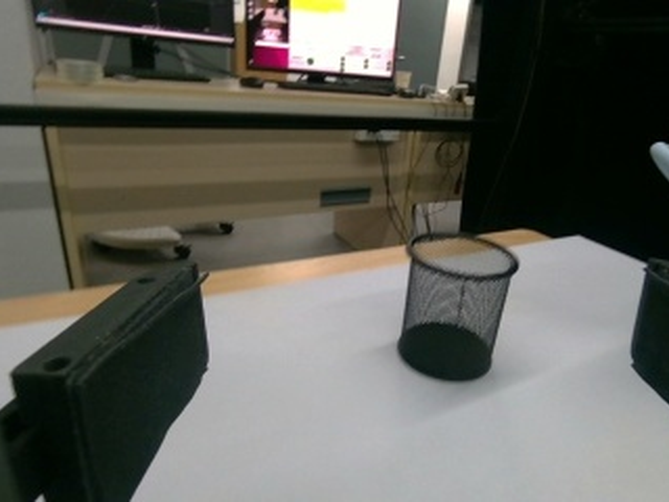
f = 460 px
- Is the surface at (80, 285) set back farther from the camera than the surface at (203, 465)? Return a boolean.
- True
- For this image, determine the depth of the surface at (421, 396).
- Around 34.3 centimeters
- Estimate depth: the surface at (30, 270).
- Around 131.9 centimeters
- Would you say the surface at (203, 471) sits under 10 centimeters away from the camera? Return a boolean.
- False
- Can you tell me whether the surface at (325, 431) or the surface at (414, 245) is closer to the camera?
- The surface at (325, 431)
